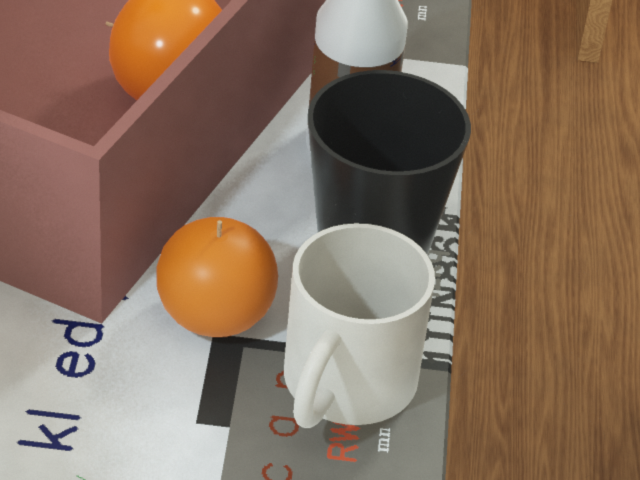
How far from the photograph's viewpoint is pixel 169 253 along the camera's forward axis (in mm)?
950

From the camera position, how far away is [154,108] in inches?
36.92

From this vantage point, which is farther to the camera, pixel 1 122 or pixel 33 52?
pixel 33 52

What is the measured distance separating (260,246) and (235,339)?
0.06 m

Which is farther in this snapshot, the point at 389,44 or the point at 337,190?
the point at 389,44

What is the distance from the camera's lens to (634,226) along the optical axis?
245.8 centimetres

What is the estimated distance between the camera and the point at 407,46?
3.884ft

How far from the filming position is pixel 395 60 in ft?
3.41

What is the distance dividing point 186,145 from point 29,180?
10.6 cm

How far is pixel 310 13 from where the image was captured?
3.648 ft

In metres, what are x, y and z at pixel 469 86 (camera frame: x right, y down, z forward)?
(0.225, -0.231, 2.661)

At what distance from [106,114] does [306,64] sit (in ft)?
0.44

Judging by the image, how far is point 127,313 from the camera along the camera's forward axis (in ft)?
3.23

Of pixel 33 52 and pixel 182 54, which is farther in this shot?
pixel 33 52

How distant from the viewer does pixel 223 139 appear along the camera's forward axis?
3.444ft

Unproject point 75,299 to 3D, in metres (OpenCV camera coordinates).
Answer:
(-0.135, 0.033, 0.976)

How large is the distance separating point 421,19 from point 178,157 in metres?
0.28
